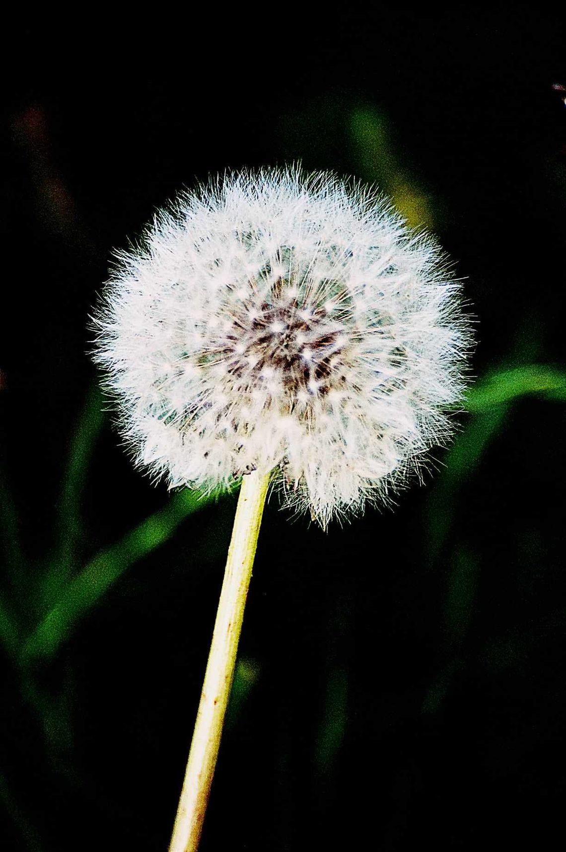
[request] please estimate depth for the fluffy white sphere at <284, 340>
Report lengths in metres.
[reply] 0.078 m
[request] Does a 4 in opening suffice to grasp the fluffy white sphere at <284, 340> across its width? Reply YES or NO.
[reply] YES
